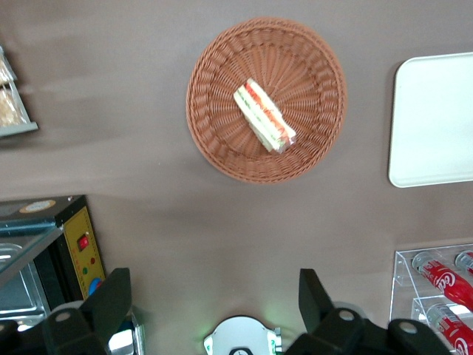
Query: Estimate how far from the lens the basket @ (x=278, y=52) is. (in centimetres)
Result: Its depth is about 53.2 centimetres.
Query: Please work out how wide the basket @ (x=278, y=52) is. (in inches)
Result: Something like 11.4 inches.
